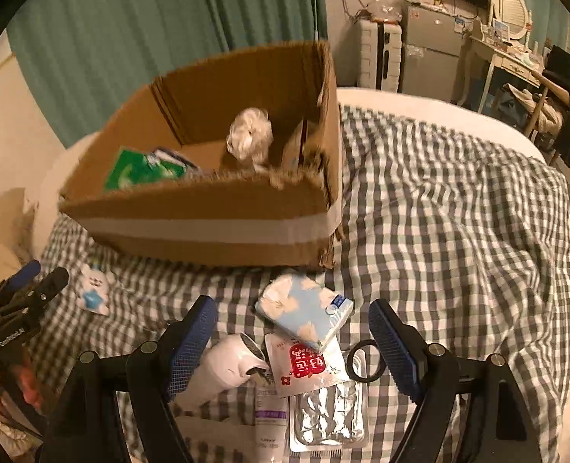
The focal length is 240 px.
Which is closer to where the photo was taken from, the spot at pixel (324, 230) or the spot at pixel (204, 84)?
spot at pixel (324, 230)
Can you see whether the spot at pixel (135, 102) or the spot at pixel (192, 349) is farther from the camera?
spot at pixel (135, 102)
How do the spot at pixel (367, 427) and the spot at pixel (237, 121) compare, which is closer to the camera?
spot at pixel (367, 427)
